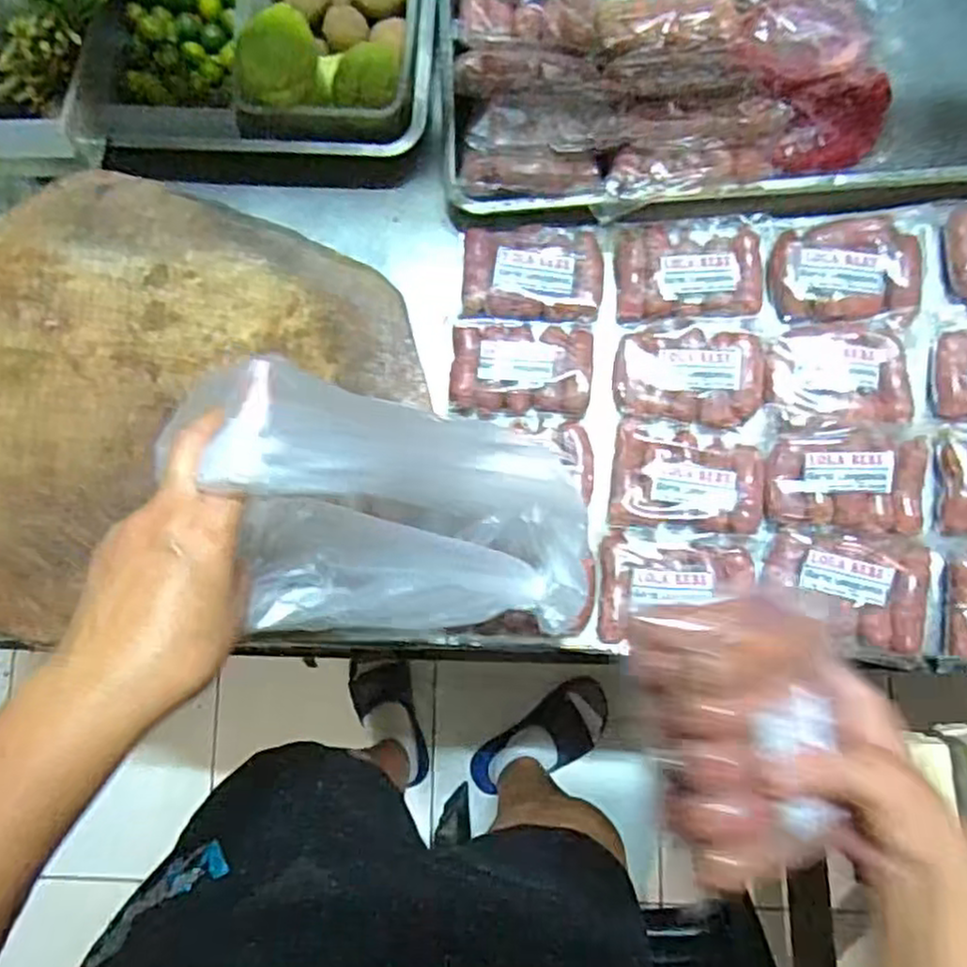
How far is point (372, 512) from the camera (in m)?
0.412
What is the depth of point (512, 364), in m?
0.645
